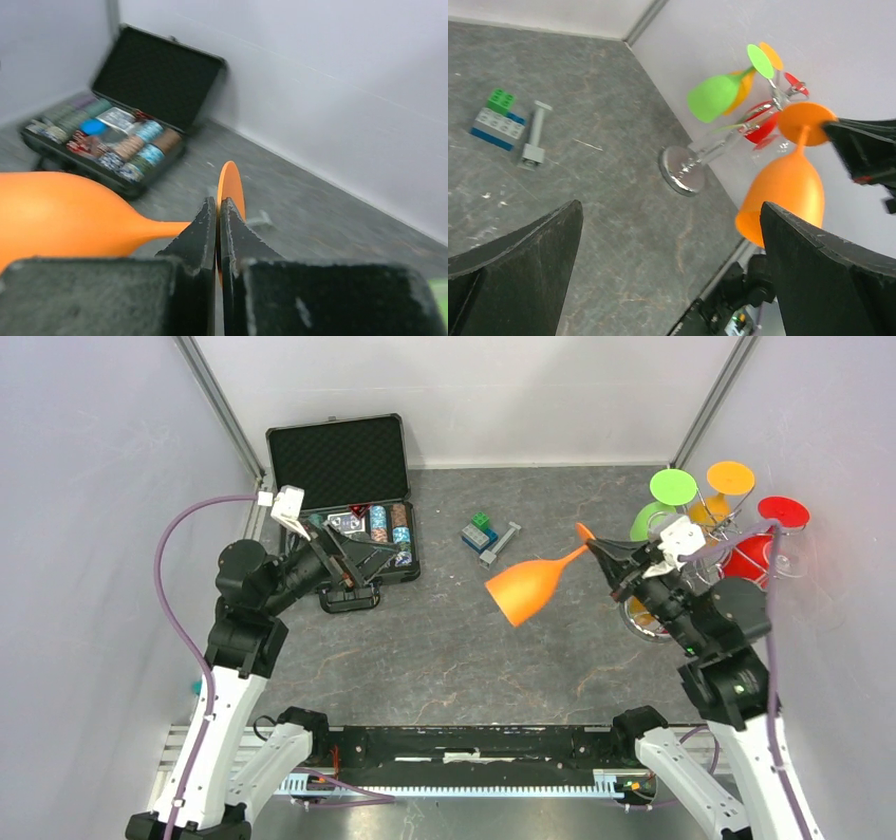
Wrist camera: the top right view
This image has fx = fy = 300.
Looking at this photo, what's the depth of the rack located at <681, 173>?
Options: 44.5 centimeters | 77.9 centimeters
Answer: 77.9 centimeters
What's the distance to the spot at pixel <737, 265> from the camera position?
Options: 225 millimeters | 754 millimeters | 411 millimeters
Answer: 754 millimeters
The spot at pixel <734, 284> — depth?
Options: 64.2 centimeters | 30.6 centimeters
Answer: 64.2 centimeters
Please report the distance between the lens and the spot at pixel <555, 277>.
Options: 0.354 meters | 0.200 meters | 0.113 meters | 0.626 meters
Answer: 0.113 meters
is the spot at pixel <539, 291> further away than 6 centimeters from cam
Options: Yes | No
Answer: Yes
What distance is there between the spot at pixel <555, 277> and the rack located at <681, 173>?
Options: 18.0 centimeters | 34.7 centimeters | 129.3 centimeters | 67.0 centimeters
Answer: 67.0 centimeters
